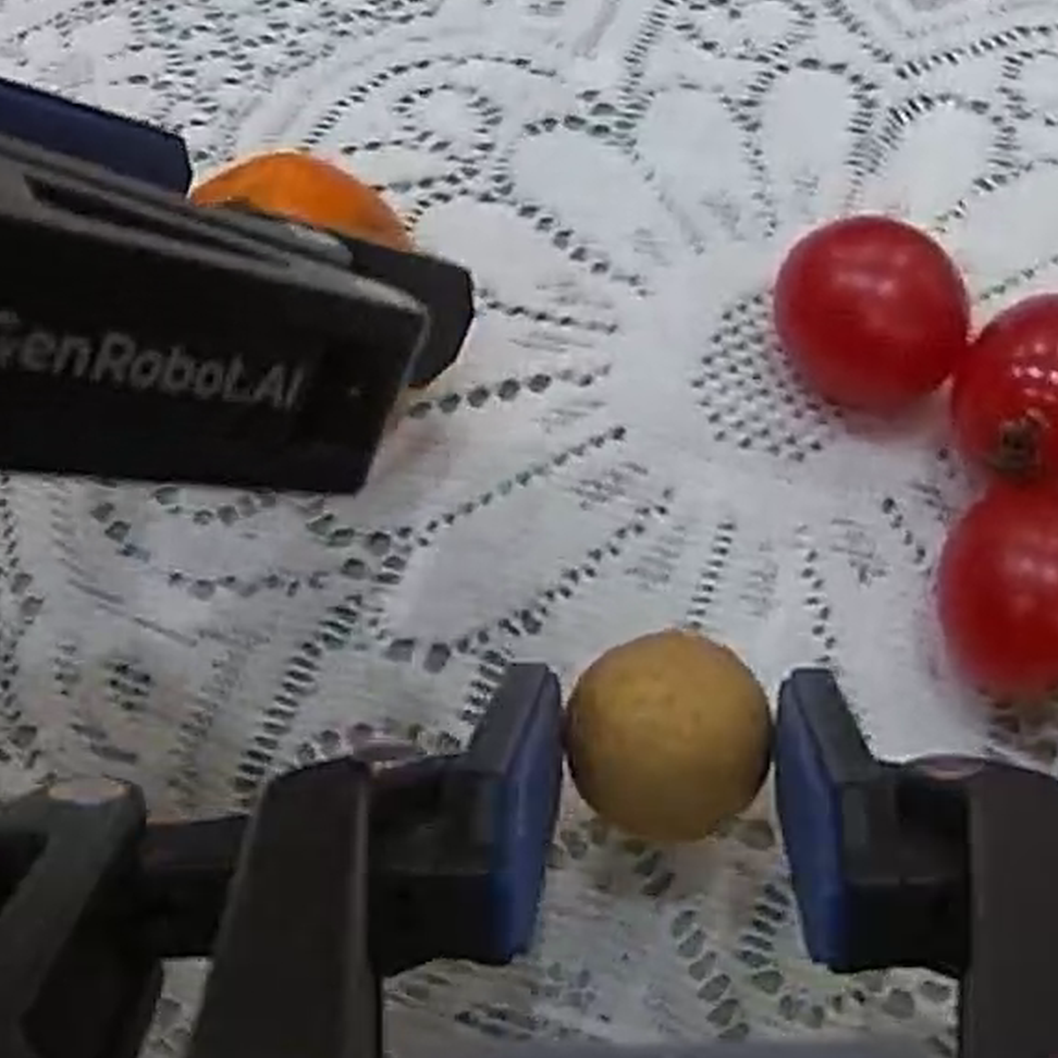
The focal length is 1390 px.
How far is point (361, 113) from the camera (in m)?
0.273
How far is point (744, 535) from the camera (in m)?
0.210
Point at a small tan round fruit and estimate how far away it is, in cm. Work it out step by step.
Pixel: (668, 716)
Edges: (668, 631), (668, 842)
Size in pixels = 842 − 631 = 211 px
True size ≈ 2.3 cm
Depth = focal length × true size / size in pixels = 1390 × 2.3 / 211 = 15.2 cm
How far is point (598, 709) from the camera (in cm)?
14.4
